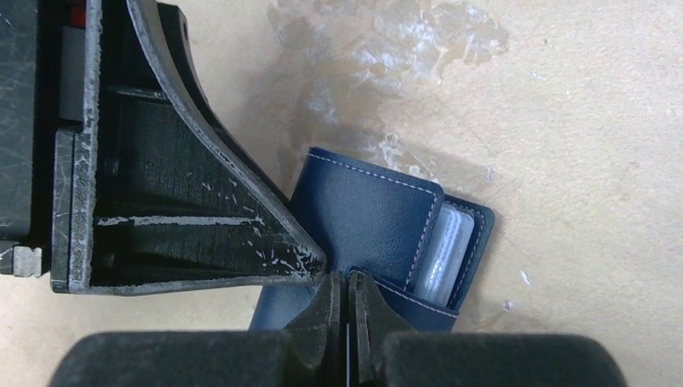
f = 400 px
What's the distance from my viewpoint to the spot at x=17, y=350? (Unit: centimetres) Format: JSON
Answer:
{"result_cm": 26.5}
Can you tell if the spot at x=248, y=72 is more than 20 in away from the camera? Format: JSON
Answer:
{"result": false}
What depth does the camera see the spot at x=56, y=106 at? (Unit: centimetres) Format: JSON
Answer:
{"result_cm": 11.9}
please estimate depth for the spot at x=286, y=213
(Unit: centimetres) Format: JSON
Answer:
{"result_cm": 14.4}
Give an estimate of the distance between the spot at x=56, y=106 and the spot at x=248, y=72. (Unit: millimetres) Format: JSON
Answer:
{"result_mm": 116}
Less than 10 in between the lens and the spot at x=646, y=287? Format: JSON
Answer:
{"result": true}
